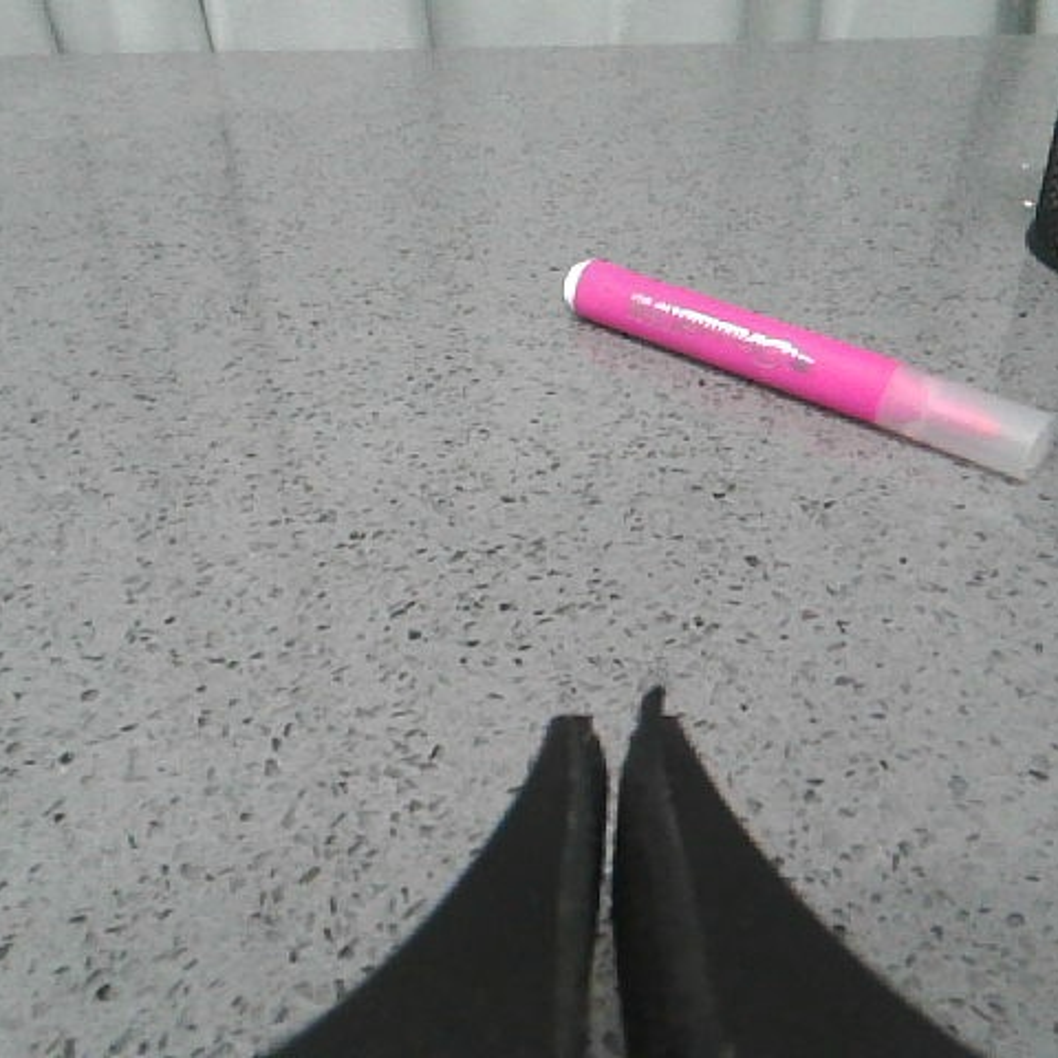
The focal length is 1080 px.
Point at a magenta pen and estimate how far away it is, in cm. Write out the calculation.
Location: (801, 364)
Endpoints: (562, 282), (1045, 451)
Apparent span = √((1045 - 562)² + (451 - 282)²) = 512 px
Physical span ≈ 13.2 cm
Distance from the camera = focal length × physical span / apparent span = 1080 × 13.2 / 512 = 27.8 cm
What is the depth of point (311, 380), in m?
0.28
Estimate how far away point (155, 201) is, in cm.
37.7
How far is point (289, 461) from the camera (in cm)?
24.5
